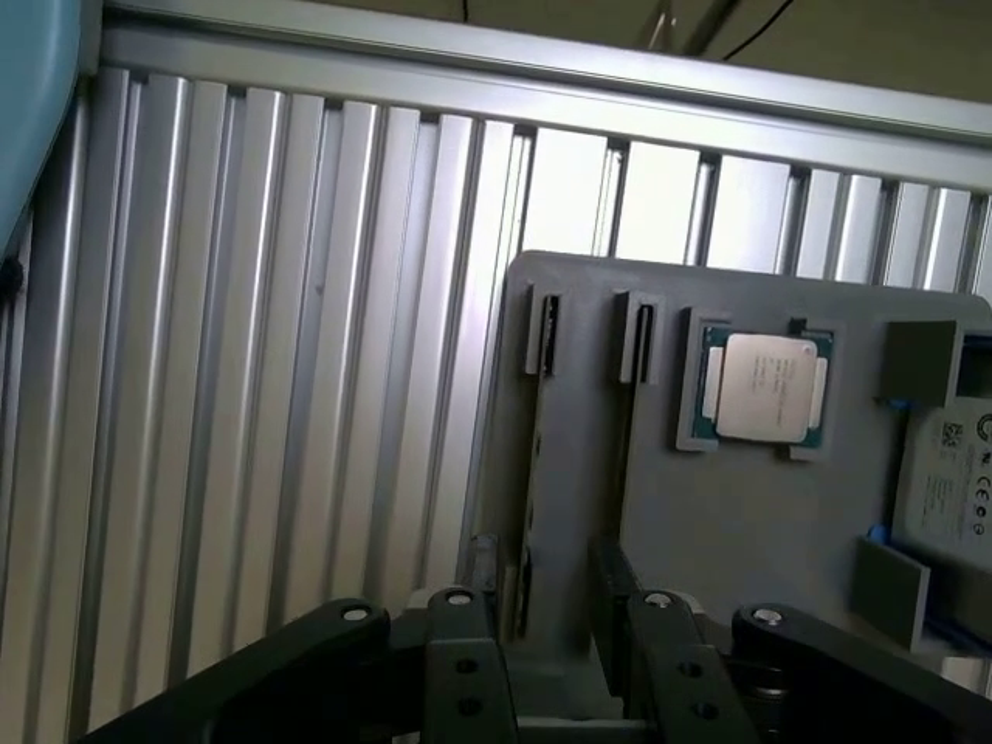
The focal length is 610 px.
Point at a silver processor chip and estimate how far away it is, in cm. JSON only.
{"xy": [769, 371], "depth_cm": 24.0}
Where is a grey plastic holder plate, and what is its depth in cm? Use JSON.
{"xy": [741, 523], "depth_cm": 25.8}
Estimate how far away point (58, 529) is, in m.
0.257
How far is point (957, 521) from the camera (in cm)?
22.2
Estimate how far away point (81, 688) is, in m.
0.262
